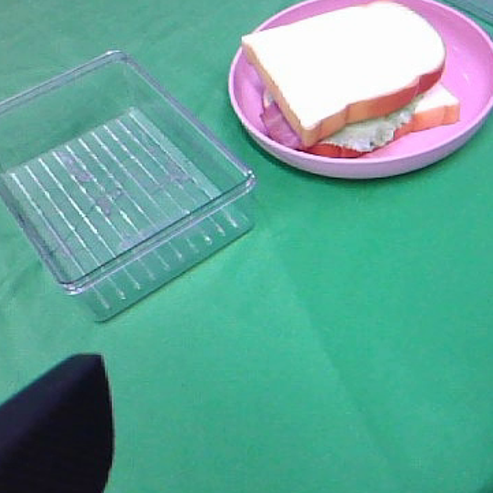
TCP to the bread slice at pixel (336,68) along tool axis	39.2 cm
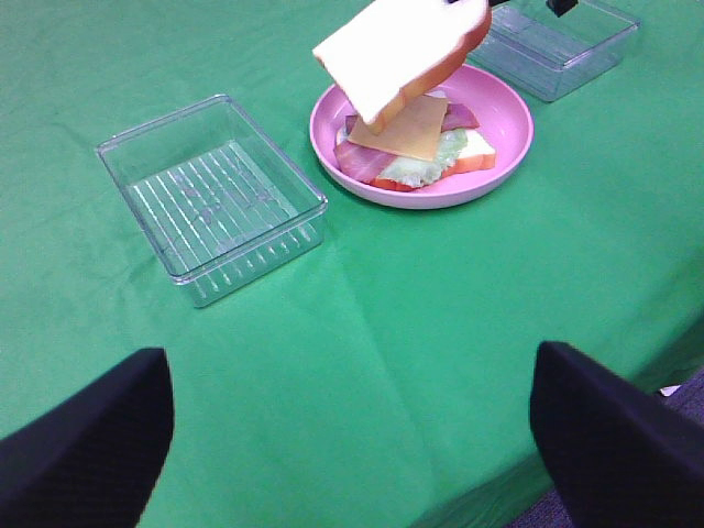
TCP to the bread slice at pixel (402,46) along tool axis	32.6 cm
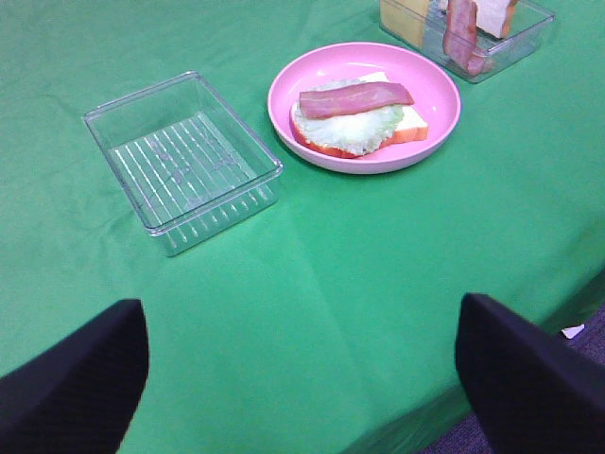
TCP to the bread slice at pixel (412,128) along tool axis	38.9 cm
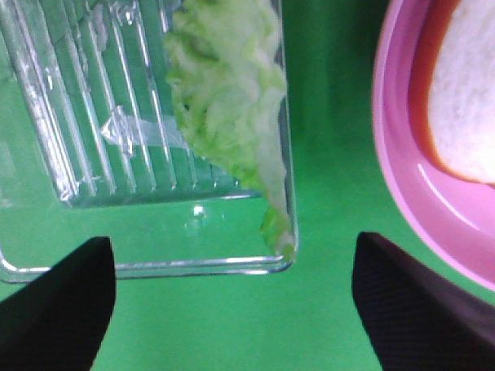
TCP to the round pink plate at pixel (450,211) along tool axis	5.6 cm
